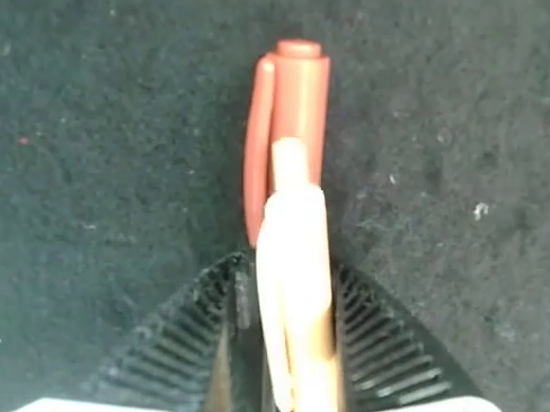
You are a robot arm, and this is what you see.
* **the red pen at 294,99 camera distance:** 11.1 cm
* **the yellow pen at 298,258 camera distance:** 11.2 cm
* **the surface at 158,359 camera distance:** 9.6 cm
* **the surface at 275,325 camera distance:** 11.8 cm
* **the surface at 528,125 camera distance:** 11.2 cm
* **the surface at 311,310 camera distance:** 11.3 cm
